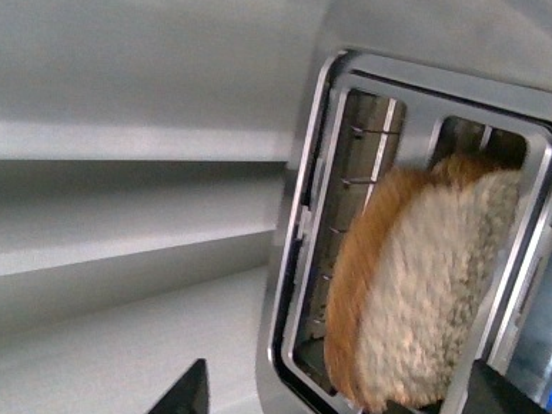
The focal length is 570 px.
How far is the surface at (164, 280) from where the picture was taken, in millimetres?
341 mm
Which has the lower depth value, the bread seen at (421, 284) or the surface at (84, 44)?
the bread seen at (421, 284)
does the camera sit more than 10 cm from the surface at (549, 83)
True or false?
true
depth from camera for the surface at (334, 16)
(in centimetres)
25.1 cm
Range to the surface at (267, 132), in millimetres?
340 mm
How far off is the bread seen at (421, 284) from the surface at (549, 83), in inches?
3.0 in
